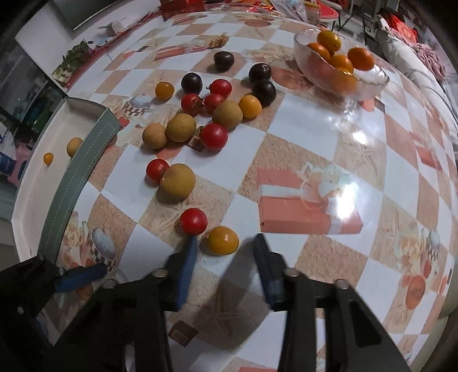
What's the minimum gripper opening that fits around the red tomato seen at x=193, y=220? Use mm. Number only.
20

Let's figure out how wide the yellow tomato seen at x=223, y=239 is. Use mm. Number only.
23

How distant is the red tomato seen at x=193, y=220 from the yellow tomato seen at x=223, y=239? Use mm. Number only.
24

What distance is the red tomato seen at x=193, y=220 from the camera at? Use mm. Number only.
120

